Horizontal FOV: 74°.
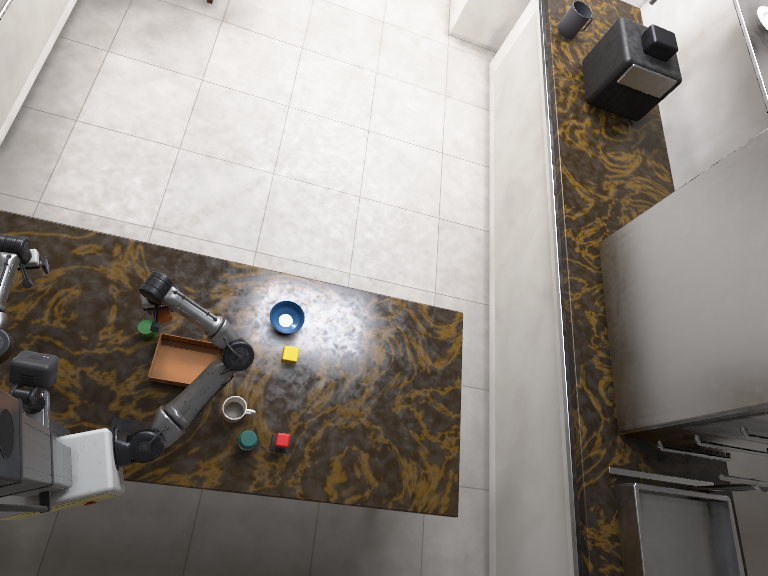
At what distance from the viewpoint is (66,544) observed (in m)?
2.305

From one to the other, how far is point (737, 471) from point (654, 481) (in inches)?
54.50

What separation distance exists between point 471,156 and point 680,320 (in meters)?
2.279

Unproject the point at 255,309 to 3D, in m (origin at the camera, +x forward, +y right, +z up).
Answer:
(2.123, -0.533, -0.089)

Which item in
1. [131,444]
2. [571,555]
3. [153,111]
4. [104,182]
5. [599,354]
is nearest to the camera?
[131,444]

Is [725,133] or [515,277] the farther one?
[725,133]

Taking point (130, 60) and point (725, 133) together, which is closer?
point (130, 60)

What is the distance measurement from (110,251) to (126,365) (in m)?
0.472

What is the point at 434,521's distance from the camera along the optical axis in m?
2.862

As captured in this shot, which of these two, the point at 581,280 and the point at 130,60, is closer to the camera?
the point at 581,280

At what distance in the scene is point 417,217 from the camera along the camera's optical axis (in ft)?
11.960

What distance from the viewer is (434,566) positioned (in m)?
2.770

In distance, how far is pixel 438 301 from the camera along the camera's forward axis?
3429mm

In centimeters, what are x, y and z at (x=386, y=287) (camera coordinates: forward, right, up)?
(334.4, 1.6, 0.3)

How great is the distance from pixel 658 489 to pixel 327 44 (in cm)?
369.8

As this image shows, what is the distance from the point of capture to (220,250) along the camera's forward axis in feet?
10.098

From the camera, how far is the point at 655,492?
2.233m

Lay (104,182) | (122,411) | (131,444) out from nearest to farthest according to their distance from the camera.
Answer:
(131,444) < (122,411) < (104,182)

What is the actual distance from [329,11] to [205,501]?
371.9 cm

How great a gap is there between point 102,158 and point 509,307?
8.695 feet

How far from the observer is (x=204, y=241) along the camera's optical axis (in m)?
3.068

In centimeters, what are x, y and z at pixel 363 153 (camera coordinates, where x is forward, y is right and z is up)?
(371.4, -14.9, 97.6)

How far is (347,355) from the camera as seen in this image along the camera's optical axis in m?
2.174
